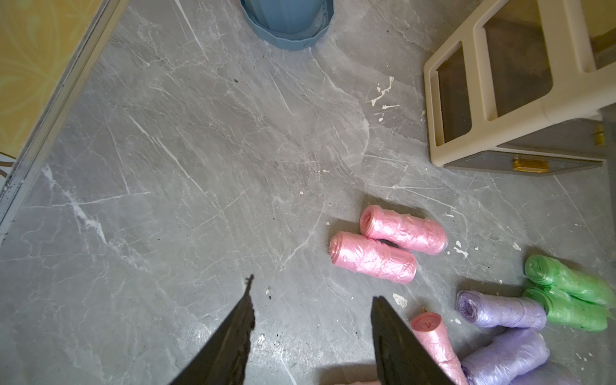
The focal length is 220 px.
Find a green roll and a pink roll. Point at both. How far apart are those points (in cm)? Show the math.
Green roll: at (546, 270), depth ~ 29.3 cm
Pink roll: at (360, 254), depth ~ 24.3 cm
Offset in the image plane ~ 26.8 cm
Depth offset = 29.3 - 24.3 = 5.0 cm
Total distance = sqrt(offset in the image plane**2 + depth offset**2) = sqrt(26.8**2 + 5.0**2) = 27.3 cm
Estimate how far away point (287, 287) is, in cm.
25.4
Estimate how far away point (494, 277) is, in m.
0.306
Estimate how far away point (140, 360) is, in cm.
21.8
